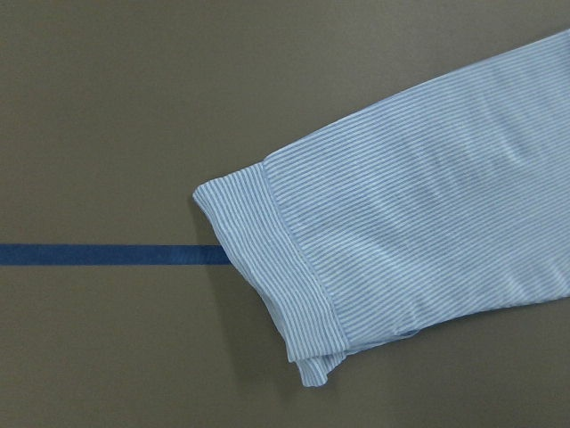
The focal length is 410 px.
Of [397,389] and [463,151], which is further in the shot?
[463,151]

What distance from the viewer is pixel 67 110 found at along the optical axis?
201mm

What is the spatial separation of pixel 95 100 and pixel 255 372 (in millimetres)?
157

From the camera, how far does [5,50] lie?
0.644ft

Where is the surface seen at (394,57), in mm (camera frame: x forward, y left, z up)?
(252, -67, 97)

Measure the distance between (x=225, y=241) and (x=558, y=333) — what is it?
8.63 inches

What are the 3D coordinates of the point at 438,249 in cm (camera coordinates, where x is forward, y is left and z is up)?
(24.3, -9.0, -1.9)

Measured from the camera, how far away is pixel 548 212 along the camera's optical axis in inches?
10.51

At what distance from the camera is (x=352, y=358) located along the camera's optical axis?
224mm

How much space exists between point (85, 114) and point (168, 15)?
0.226 ft

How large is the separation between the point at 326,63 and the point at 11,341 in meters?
0.21

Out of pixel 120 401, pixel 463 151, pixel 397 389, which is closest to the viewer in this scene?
pixel 120 401

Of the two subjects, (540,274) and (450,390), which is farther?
(540,274)

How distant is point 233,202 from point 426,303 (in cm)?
12.0

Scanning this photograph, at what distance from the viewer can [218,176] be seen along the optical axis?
216 millimetres

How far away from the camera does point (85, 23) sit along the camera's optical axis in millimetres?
207

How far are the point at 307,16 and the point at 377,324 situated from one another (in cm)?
17.7

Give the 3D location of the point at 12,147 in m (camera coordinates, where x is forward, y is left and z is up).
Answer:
(0.193, 0.127, 0.032)

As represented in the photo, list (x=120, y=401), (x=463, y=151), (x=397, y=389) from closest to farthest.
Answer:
(x=120, y=401)
(x=397, y=389)
(x=463, y=151)

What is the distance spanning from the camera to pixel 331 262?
22.0cm

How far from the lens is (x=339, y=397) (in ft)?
0.72

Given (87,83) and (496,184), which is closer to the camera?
(87,83)

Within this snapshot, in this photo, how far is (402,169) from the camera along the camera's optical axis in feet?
0.80
